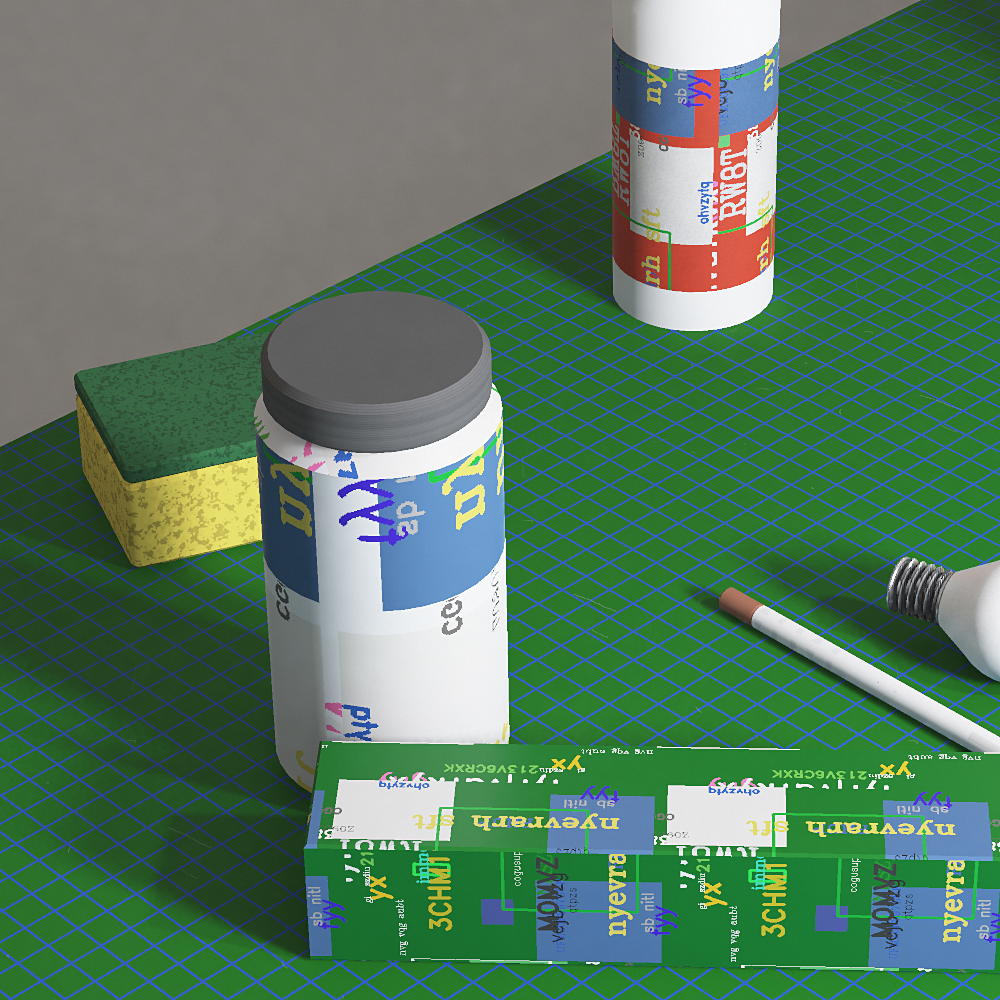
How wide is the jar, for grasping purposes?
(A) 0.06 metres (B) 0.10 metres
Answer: A
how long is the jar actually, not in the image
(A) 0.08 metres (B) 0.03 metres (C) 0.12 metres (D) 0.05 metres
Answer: C
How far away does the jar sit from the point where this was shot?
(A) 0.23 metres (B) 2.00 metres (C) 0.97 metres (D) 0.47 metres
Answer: C
